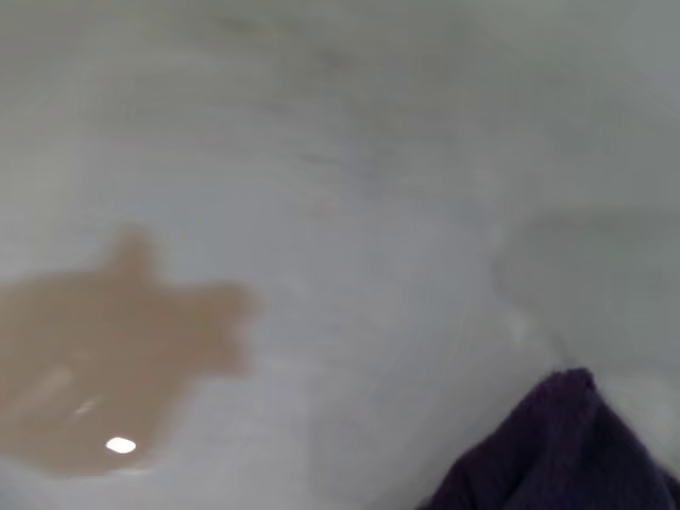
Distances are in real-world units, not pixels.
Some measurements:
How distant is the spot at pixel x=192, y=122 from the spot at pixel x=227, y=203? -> 3.3 centimeters
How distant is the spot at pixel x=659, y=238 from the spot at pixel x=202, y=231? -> 16.2 centimeters
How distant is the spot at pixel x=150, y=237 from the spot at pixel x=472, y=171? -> 11.8 centimeters
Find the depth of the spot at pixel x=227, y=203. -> 23.2 centimeters
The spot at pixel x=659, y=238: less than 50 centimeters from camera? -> Yes
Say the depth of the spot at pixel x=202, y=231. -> 23.1 centimeters
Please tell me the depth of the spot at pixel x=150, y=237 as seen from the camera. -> 23.1 centimeters
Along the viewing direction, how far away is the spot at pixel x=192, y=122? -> 23.7 centimeters
